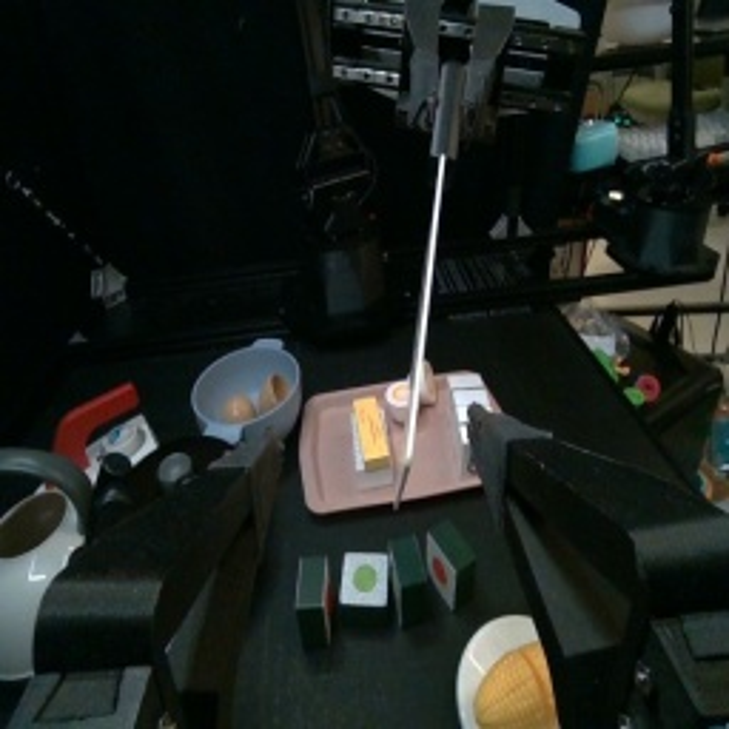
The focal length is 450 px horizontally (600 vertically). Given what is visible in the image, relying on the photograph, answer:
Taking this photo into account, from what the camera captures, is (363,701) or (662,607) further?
(363,701)

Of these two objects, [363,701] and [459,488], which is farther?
[459,488]

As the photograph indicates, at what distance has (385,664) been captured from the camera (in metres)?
0.336

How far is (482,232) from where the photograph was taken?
0.860 metres

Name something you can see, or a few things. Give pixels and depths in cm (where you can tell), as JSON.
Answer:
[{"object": "tray", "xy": [337, 471], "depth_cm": 47.4}, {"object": "grey bowl", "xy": [243, 385], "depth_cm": 56.5}, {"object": "thin pale strip", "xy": [431, 257]}]

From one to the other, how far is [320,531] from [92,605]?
36.8cm

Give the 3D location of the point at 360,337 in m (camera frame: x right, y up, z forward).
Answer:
(-0.008, 0.034, 0.657)

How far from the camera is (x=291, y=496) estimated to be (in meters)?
0.457

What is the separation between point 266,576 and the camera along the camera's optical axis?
0.395 meters

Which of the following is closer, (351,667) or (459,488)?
(351,667)

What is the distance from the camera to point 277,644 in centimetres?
35.2

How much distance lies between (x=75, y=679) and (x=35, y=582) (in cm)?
33.0

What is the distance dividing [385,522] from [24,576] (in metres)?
0.289

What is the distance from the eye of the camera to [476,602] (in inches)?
14.44

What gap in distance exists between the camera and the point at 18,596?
316 millimetres

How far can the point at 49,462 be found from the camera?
32.7 centimetres

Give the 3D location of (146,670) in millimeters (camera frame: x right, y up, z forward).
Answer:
(-34, -35, 69)

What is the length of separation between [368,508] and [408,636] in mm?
111
